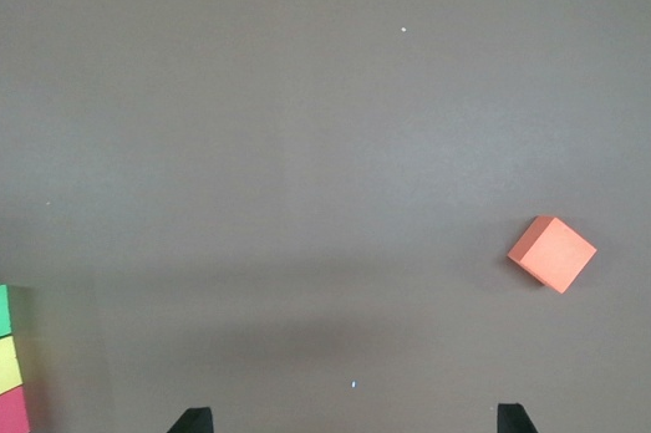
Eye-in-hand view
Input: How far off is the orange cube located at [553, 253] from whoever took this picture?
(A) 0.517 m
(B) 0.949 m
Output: A
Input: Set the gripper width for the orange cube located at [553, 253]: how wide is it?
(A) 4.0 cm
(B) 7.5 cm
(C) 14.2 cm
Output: B
